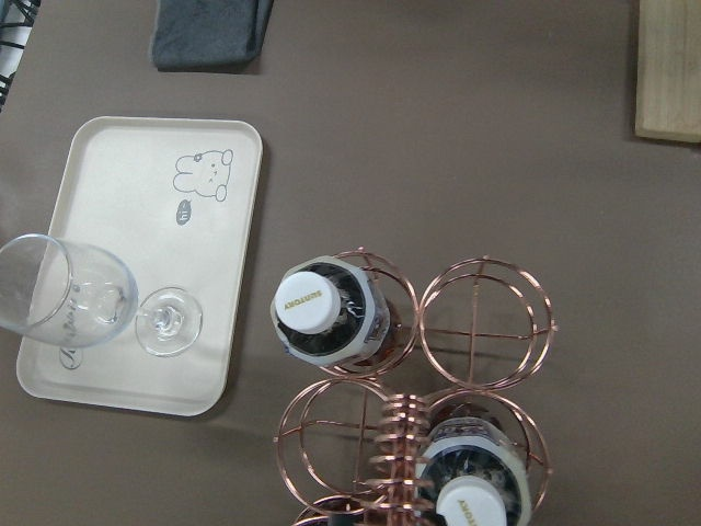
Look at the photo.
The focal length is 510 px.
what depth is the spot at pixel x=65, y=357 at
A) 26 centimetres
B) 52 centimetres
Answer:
B
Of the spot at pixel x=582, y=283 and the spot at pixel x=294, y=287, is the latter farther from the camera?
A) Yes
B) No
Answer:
B
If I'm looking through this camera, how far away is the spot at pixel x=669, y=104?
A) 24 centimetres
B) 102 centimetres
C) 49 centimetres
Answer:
C
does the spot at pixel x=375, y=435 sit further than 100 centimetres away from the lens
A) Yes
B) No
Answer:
B
